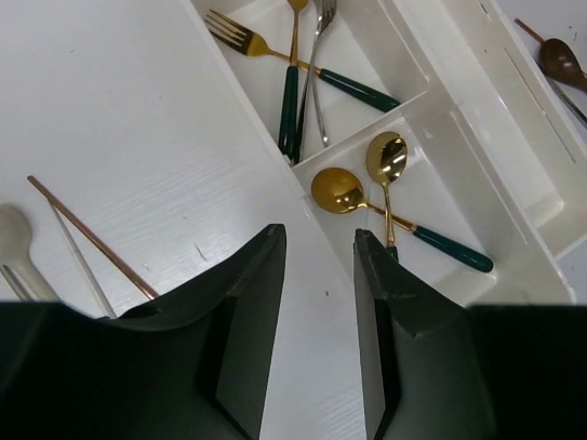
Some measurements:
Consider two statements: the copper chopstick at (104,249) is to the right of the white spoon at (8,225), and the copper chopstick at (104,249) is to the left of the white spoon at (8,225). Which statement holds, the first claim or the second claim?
the first claim
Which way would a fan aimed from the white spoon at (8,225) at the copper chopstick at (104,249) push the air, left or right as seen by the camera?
right
